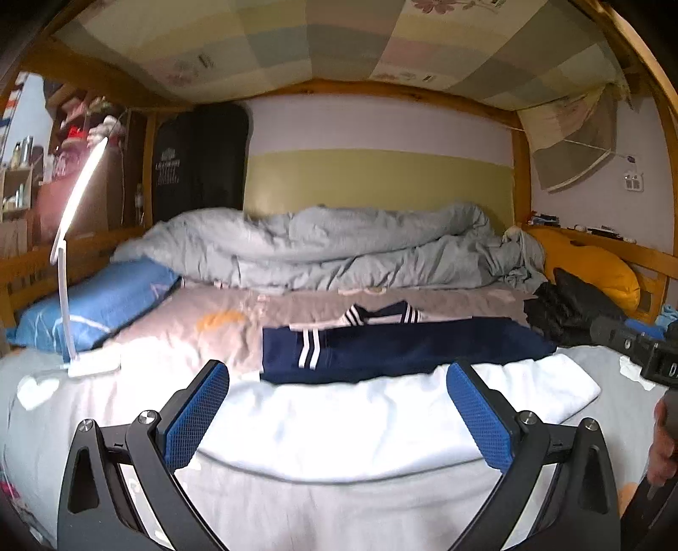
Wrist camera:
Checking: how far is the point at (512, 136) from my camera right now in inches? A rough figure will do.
43 in
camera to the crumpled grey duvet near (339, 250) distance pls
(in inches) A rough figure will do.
33 in
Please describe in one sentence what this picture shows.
The picture shows a wooden-framed bed with rumpled bedding, on which a navy garment with white stripes and a white cloth are laid out in front of two gripper jaws with blue pads.
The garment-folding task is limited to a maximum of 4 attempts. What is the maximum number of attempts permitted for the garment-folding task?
4 attempts
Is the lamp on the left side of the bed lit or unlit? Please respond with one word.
Lit
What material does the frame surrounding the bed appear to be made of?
Wood
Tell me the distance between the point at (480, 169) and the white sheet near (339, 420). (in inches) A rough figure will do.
55 in
